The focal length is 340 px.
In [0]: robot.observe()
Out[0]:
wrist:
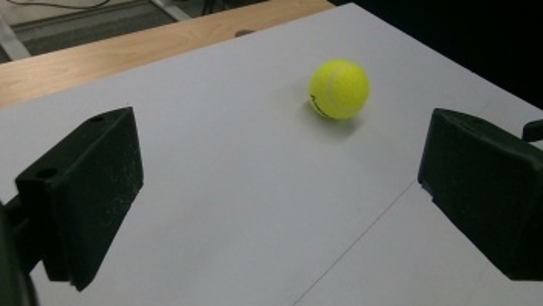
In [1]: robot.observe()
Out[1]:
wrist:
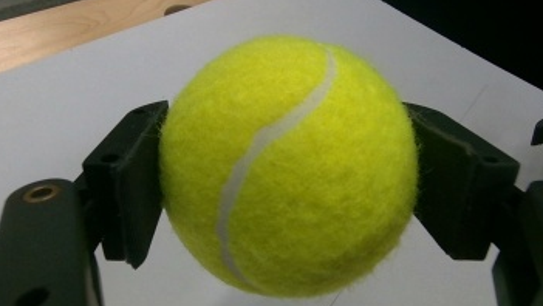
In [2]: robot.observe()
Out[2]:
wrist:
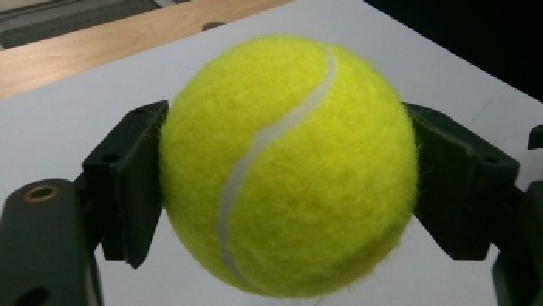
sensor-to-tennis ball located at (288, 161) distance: 7 centimetres
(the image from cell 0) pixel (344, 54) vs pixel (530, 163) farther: Pixel (344, 54)
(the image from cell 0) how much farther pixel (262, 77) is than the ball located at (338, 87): 7 centimetres
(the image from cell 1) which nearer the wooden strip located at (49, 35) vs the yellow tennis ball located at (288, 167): The yellow tennis ball
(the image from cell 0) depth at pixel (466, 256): 30 centimetres
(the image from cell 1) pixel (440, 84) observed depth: 39 centimetres
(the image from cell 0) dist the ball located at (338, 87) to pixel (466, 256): 20 centimetres
